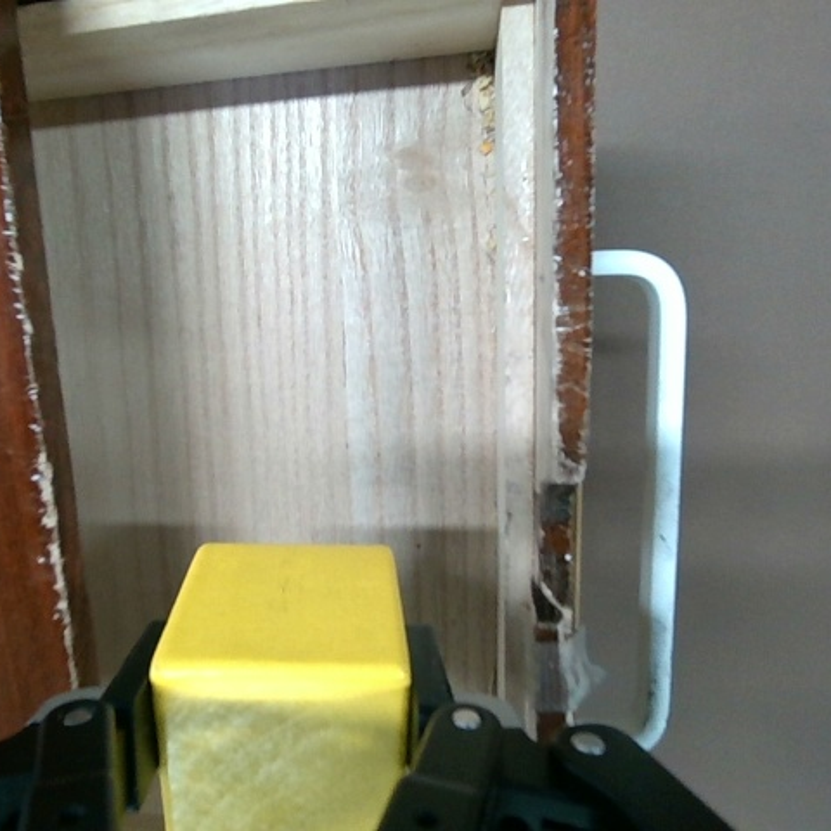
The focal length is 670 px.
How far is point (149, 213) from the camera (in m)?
0.254
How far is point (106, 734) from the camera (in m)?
0.113
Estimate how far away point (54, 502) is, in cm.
18.5
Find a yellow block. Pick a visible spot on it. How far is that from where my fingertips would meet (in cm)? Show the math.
Where the fingertips would meet: pixel (294, 662), depth ≈ 16.4 cm
Yellow block: pixel (283, 665), depth ≈ 13.0 cm
Forward = object depth - fingertip depth = 13.0 - 16.4 = -3.4 cm
Right of the fingertips ≈ 0.0 cm
Down from the fingertips ≈ -1.2 cm
Straight-line distance = √(forward² + right² + down²) = √((-3.4)² + 0.0² + (-1.2)²) = 3.6 cm
